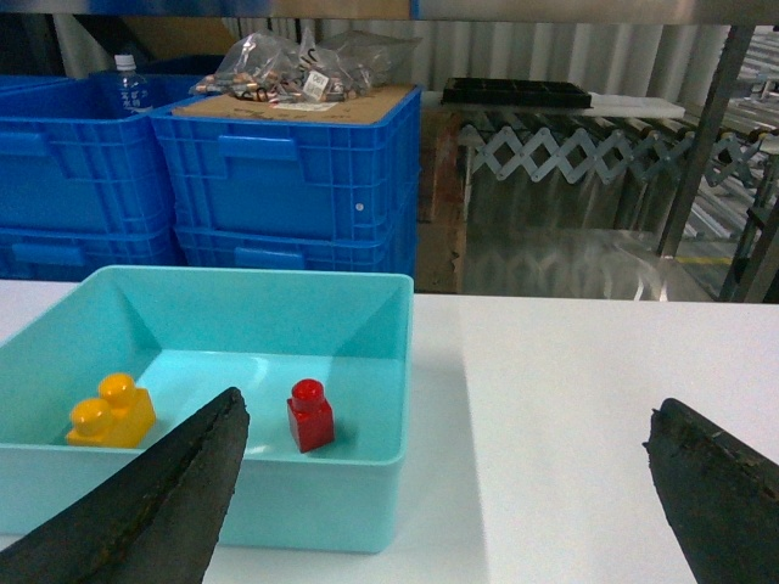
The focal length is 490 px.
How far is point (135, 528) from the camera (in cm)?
6.6
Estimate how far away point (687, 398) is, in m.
0.49
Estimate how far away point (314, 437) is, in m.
0.40
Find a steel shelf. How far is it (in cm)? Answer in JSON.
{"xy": [705, 135], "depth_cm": 116.1}
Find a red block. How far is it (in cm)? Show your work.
Pixel: (310, 417)
Edges: (290, 421), (330, 406)
Size in pixels = sqrt((330 - 290)^2 + (421 - 406)^2) = 43 px
Real size: about 3.4 cm
Distance from the camera = focal length * real size / size in pixels = 490 * 3.4 / 43 = 38.7 cm
